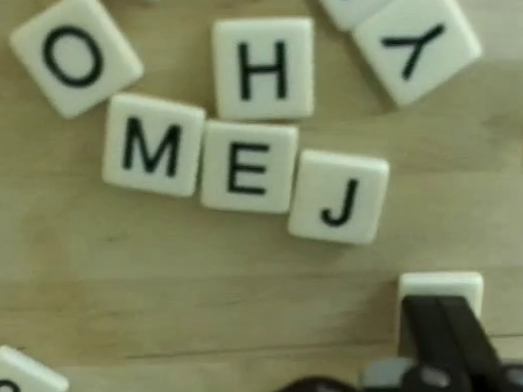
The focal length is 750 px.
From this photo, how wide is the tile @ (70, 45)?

Somewhere near 0.8 inches.

